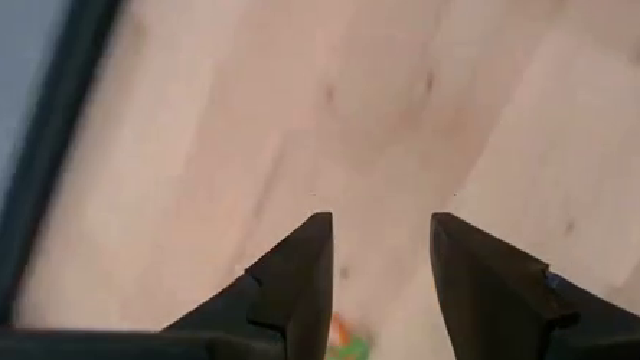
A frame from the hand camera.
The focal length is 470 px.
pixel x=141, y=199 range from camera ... 27.4 cm
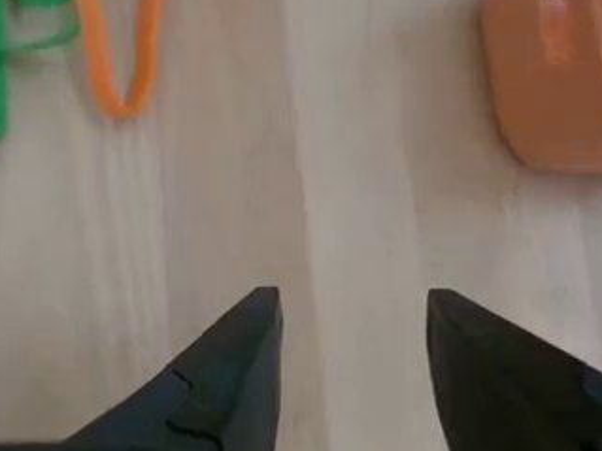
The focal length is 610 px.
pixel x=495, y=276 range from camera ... 23.9 cm
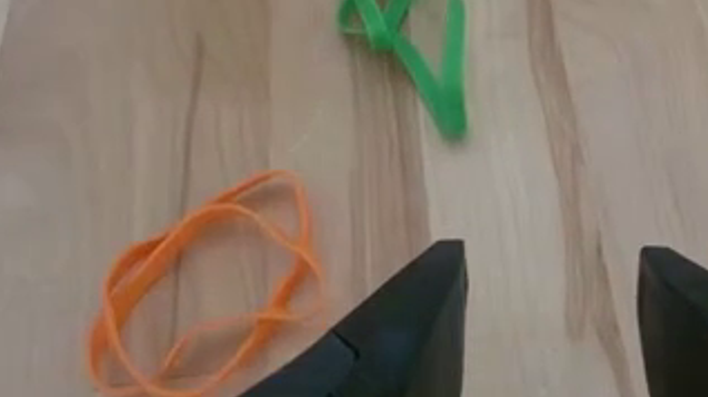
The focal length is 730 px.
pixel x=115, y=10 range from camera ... 26.5 cm
